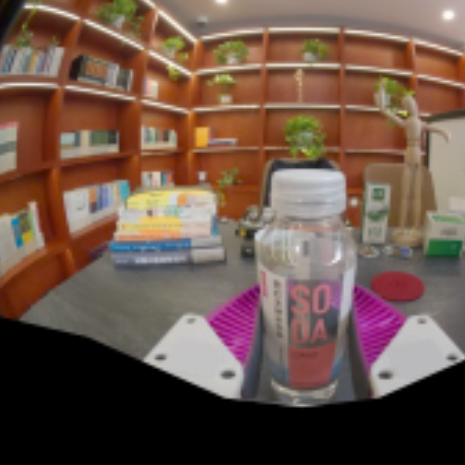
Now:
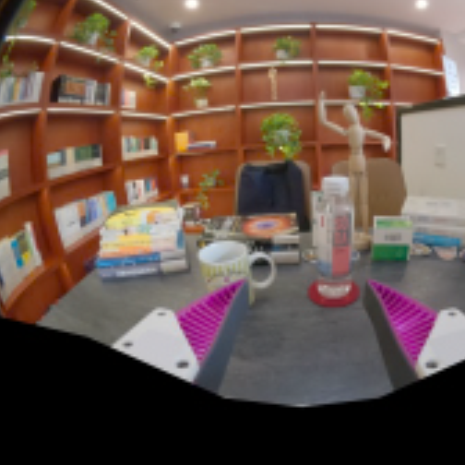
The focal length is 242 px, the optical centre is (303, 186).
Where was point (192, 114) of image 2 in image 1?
[214, 110]
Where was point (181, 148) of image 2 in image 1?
[200, 143]
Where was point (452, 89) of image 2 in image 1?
out of view
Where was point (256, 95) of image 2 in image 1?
[280, 95]
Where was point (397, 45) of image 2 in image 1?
[422, 55]
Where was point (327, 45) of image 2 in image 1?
[355, 51]
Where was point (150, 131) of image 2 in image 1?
[170, 123]
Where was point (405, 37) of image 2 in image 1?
[430, 48]
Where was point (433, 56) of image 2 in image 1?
[456, 68]
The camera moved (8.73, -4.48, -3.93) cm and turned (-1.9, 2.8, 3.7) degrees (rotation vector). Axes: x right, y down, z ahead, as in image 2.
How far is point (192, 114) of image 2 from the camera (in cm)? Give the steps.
Same point in image 1: (214, 110)
Lens distortion: too large to triangulate
Depth by eye ~ 232.8 cm
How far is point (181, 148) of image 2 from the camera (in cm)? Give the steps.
Same point in image 1: (200, 143)
Lens distortion: too large to triangulate
Depth by eye ~ 235.9 cm
